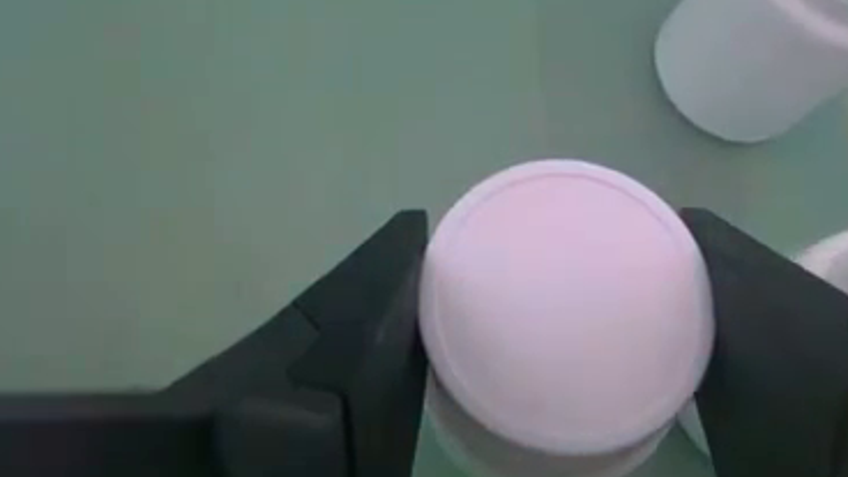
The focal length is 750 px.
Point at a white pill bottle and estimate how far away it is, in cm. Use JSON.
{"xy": [565, 312], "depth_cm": 8.7}
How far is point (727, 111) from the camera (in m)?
0.17
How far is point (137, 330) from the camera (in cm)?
14.3
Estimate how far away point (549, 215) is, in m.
0.09
